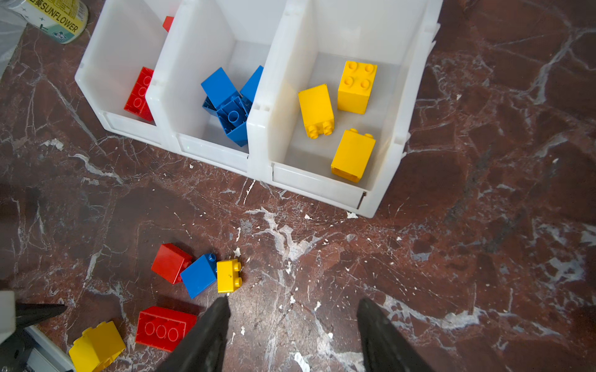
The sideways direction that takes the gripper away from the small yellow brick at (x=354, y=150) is left.
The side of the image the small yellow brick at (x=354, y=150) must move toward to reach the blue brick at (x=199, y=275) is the left.
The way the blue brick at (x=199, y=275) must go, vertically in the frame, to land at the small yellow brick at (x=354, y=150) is up.
